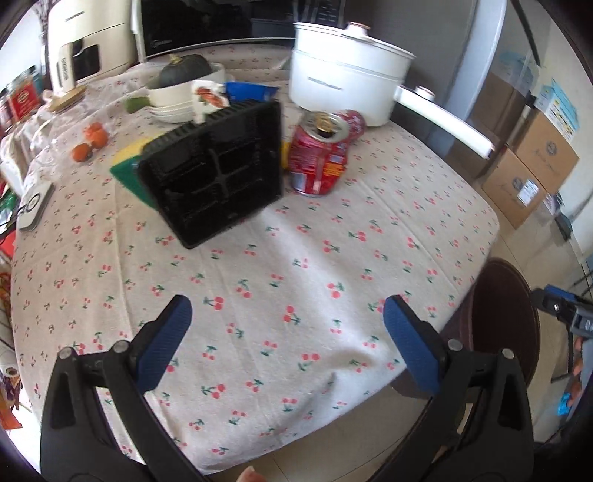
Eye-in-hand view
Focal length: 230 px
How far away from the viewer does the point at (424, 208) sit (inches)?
10.4 in.
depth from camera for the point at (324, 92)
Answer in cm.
That's 32.9 cm.
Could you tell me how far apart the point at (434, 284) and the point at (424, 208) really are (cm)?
My estimate is 11.6 cm.
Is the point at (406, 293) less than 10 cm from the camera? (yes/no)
No.
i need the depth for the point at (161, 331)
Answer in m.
0.074 m.
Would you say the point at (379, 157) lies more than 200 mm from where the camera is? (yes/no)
Yes.
